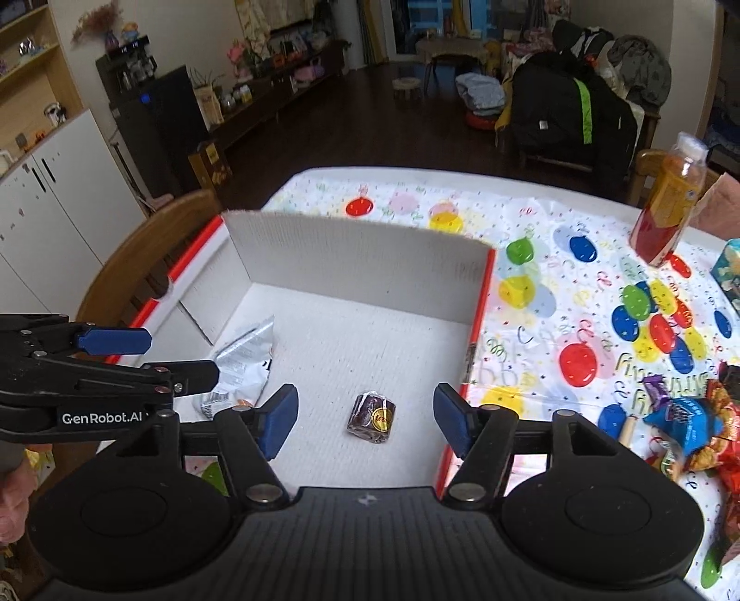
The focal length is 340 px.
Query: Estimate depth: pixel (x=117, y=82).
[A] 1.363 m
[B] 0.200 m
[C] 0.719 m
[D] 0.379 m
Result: A
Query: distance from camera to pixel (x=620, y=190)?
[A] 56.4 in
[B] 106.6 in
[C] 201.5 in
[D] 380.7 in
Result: A
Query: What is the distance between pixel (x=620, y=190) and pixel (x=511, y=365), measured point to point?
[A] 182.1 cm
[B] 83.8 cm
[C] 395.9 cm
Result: A
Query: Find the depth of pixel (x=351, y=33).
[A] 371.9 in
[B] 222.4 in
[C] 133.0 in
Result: C
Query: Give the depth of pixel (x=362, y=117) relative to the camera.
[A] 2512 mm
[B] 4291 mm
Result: A
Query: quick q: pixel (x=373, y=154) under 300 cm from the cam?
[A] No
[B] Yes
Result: B
